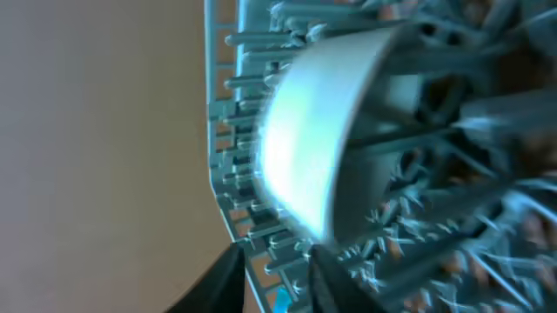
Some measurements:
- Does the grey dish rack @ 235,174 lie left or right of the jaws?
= left
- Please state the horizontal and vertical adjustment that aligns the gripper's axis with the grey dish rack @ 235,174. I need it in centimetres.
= left: 7.3; down: 16.1
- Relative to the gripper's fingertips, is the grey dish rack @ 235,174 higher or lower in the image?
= higher
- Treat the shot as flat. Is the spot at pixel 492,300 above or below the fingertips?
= below
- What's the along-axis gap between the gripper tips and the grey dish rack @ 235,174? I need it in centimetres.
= 35.8
